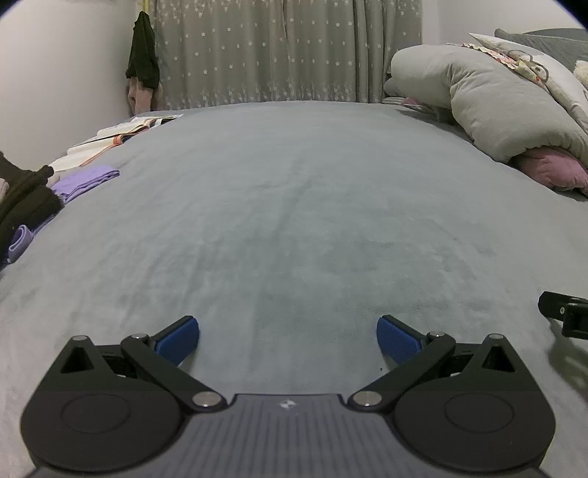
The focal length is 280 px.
[request] what is distance of the point at 279,52 to the camera
[reply] approx. 1739 mm
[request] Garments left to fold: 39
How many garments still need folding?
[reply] There are 39 garments left to fold.
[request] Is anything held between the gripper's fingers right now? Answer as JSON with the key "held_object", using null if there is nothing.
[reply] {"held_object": null}
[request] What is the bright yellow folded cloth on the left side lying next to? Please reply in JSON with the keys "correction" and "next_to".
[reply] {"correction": "the folded cloth on the left is purple, not bright yellow", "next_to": "a dark bundle of fabric"}
[request] I'd like to know which is nearer the camera: the grey bed cover at 294,206 or the spot at pixel 395,351.
[reply] the spot at pixel 395,351
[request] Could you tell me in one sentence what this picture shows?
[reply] A black two-fingered gripper with blue pads reaches over a wide grey fabric surface, with bedding and clothes around its edges and a patterned curtain behind.
[request] In terms of distance to the camera, which is greater: the spot at pixel 288,103 or the spot at pixel 129,366?
[reply] the spot at pixel 288,103
